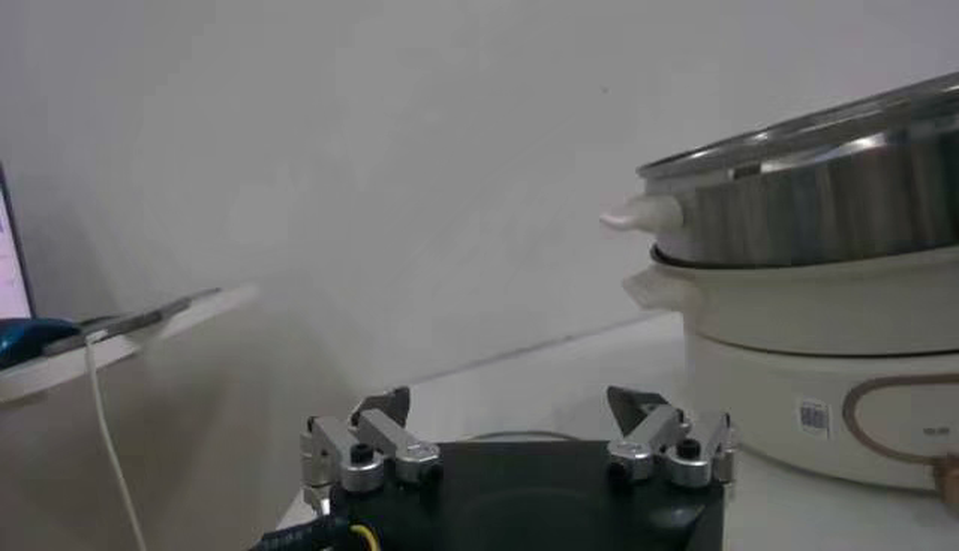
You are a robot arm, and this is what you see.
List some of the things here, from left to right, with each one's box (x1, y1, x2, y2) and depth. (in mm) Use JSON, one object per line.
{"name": "blue computer mouse", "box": [0, 319, 81, 370], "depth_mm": 400}
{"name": "computer monitor", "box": [0, 163, 33, 319], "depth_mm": 641}
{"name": "white electric cooker", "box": [602, 73, 959, 506], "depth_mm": 266}
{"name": "stainless steel steamer pot", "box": [604, 73, 959, 268], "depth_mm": 238}

